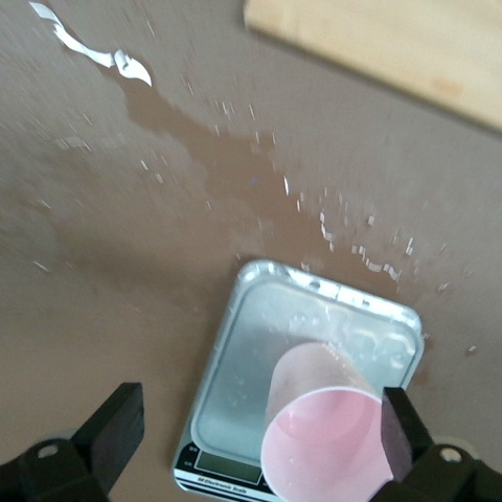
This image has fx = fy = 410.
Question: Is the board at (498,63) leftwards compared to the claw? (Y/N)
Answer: N

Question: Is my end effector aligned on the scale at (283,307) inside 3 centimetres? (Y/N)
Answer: Y

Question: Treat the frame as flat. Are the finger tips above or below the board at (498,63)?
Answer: below

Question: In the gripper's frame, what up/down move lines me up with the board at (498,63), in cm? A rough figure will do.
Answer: 19 centimetres up

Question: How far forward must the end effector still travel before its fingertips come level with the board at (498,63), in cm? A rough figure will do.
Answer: 14 centimetres

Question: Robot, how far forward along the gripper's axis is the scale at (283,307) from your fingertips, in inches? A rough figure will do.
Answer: 5 inches

